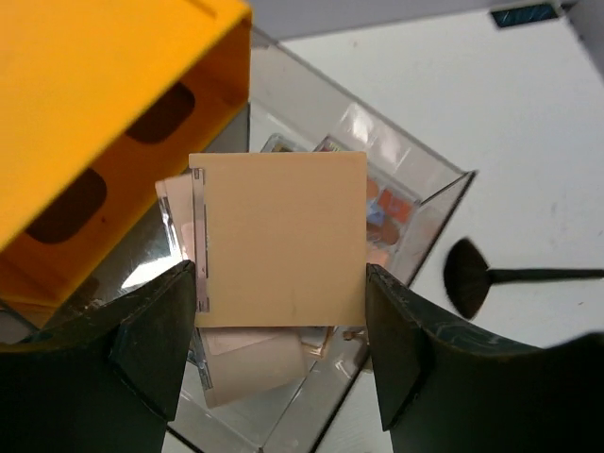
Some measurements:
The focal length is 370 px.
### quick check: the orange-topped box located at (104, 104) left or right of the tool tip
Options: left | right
left

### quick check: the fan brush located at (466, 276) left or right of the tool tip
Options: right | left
right

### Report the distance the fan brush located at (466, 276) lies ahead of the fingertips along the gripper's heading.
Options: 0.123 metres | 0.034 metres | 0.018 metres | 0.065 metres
0.123 metres

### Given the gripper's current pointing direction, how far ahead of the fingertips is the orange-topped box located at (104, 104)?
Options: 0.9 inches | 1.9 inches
1.9 inches

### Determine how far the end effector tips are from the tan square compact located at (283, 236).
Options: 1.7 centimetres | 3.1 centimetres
1.7 centimetres

